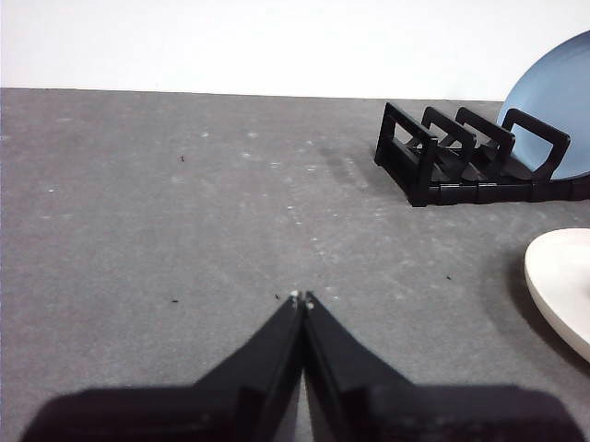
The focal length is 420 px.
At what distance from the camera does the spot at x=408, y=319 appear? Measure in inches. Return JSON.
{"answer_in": 12.1}
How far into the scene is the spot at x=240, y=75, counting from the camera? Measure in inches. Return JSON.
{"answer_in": 29.3}
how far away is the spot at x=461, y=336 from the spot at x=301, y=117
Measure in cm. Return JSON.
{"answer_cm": 46.9}
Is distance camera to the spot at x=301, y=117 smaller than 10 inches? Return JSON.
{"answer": false}
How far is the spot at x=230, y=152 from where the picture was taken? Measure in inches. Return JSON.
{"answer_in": 20.9}
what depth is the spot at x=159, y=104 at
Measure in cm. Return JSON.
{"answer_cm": 66.7}
